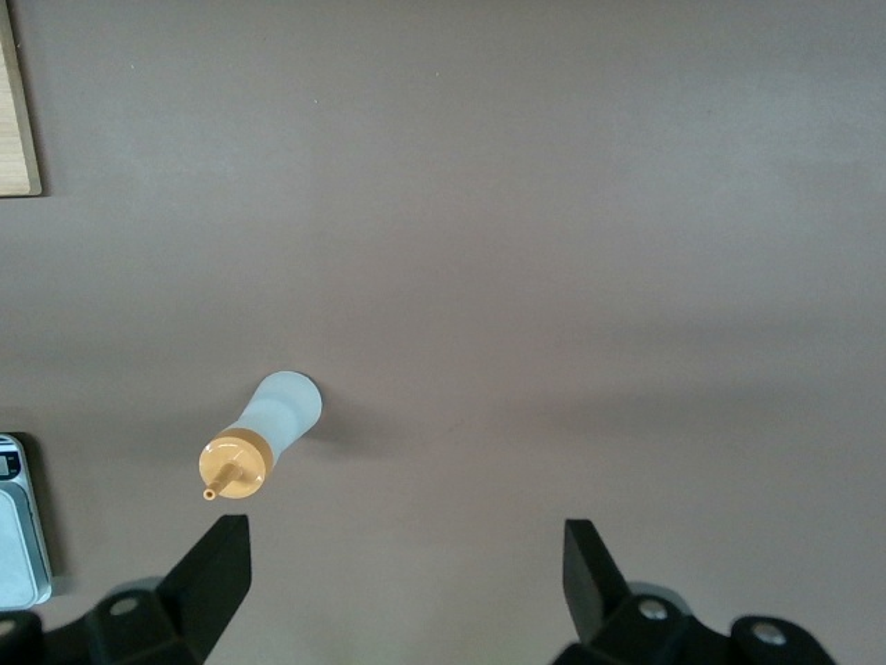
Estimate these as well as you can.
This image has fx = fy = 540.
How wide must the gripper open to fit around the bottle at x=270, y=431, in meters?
I'd estimate 0.046 meters.
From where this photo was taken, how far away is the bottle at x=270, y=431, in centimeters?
Its depth is about 44.4 centimeters.
